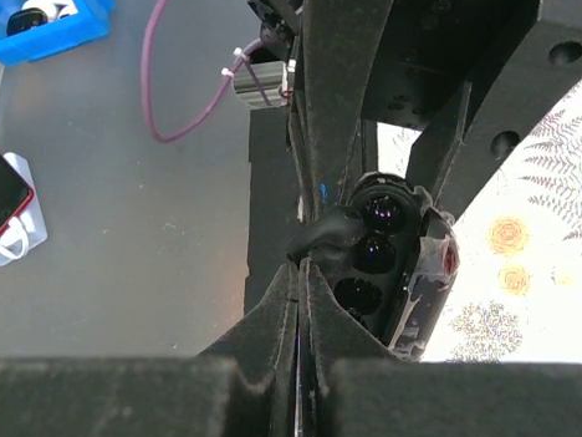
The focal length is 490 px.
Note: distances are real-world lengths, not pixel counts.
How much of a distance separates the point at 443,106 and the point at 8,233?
1.732ft

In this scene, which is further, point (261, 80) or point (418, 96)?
point (261, 80)

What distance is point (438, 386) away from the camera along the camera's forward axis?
0.032m

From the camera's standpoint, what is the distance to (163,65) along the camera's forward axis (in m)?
0.606

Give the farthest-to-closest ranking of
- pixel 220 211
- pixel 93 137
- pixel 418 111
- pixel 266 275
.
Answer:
1. pixel 93 137
2. pixel 220 211
3. pixel 266 275
4. pixel 418 111

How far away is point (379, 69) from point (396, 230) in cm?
5.5

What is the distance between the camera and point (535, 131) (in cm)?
45.3

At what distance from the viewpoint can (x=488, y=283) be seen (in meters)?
0.423

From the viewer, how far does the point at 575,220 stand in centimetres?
41.8

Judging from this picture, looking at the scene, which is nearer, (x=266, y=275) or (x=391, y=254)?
(x=391, y=254)

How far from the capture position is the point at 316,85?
0.139 metres

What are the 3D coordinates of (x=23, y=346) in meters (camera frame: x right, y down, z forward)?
(-0.291, 0.139, 0.537)

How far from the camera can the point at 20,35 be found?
24.17 inches

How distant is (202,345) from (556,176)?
1.208 ft

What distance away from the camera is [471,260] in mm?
432

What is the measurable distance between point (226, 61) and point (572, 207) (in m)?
0.403

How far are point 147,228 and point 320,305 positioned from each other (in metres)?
0.462

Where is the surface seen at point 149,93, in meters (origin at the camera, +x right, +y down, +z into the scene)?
(-0.172, -0.152, 0.598)

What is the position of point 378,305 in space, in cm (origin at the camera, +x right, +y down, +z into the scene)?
(3.0, 3.0, 16.7)

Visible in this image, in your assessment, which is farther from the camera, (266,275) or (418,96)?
(266,275)

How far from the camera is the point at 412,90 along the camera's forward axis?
0.171 metres

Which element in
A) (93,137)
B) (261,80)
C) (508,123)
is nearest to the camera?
(508,123)

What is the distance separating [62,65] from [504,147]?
0.654 meters
